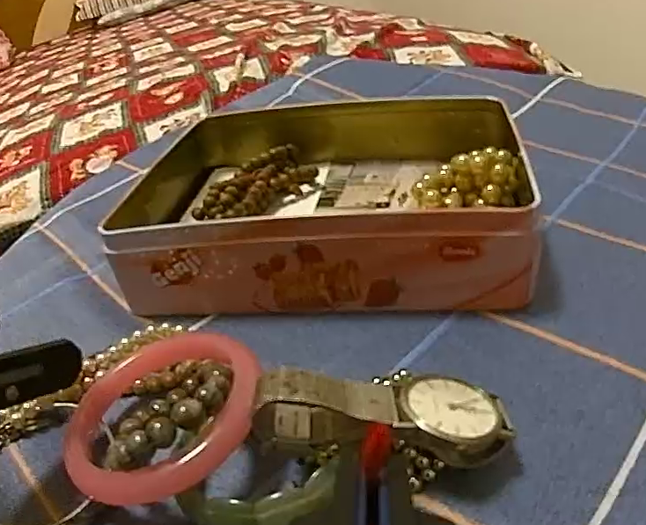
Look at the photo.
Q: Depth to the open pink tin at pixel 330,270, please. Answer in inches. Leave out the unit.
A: 8.9
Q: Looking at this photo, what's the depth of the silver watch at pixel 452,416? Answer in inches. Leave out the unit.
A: 6.0
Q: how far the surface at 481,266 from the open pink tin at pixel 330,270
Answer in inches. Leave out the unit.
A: 2.5
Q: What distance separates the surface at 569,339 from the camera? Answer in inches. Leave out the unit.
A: 7.9
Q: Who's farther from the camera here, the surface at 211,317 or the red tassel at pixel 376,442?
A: surface at 211,317
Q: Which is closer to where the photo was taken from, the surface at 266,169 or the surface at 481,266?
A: surface at 481,266
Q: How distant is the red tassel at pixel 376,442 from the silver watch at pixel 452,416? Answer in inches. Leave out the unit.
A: 1.9
